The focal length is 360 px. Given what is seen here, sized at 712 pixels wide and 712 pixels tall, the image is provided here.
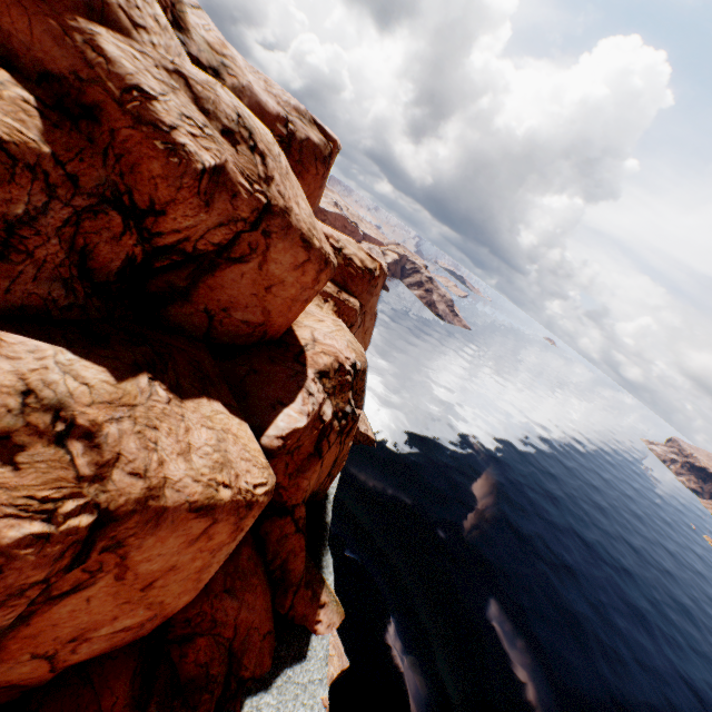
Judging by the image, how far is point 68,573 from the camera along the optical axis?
1167 centimetres

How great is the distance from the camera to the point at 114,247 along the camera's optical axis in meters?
15.0

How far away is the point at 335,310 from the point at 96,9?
29463 millimetres

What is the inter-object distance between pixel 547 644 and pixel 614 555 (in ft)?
122

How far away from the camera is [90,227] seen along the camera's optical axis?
45.6 ft

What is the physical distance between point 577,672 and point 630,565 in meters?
38.2

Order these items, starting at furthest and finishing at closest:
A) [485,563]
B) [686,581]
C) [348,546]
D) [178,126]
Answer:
[686,581] > [485,563] > [348,546] > [178,126]

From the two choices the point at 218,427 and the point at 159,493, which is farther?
the point at 218,427

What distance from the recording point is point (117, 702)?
1545 centimetres

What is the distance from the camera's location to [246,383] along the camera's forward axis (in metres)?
23.1

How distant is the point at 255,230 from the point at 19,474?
14.4 metres

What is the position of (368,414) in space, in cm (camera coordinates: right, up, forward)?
(197, -901, 5491)

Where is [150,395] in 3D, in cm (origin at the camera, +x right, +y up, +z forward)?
(-805, -155, 1396)

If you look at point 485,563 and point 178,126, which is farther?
point 485,563

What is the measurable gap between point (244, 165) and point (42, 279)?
10.4 meters

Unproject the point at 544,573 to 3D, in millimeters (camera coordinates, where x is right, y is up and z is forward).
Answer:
(25789, -29745, 48688)

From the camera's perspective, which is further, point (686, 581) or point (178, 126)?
point (686, 581)

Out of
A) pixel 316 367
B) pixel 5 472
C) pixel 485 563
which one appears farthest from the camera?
pixel 485 563

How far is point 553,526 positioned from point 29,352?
7203cm

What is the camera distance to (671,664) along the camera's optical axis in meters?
48.9

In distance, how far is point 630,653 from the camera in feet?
150

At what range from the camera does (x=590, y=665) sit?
131 feet

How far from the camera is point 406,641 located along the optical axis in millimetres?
30156
